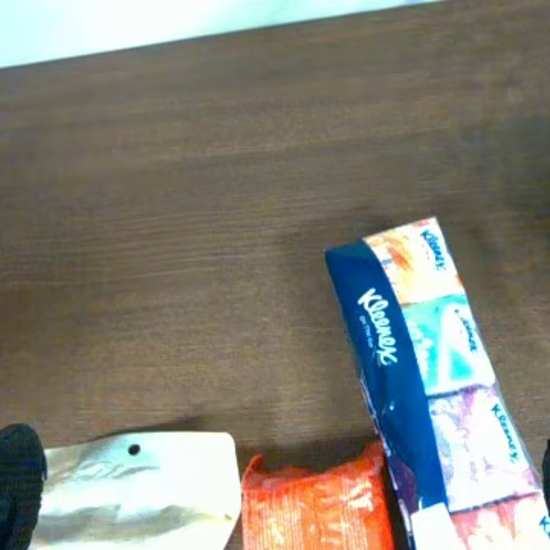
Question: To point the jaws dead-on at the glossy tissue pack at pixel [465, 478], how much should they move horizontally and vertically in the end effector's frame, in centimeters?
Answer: right 7.7 centimeters, then down 12.3 centimeters

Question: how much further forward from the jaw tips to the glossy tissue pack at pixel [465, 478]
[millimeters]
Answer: 103 millimeters

